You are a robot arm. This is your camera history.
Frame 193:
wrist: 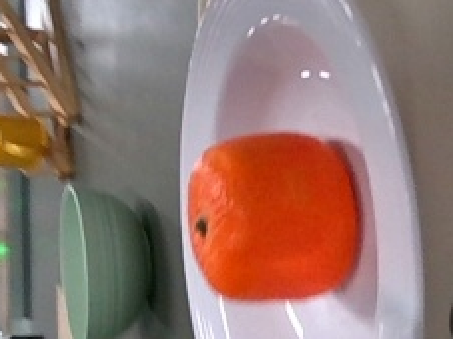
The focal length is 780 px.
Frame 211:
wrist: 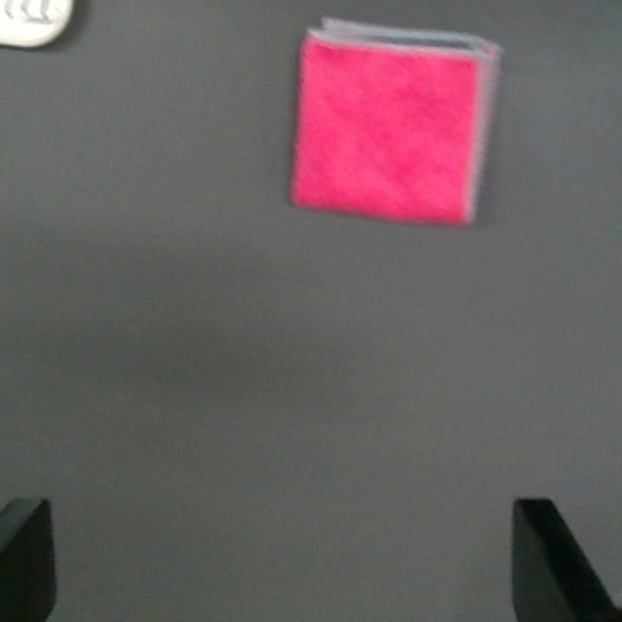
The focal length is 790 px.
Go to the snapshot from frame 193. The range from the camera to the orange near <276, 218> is 11 in.
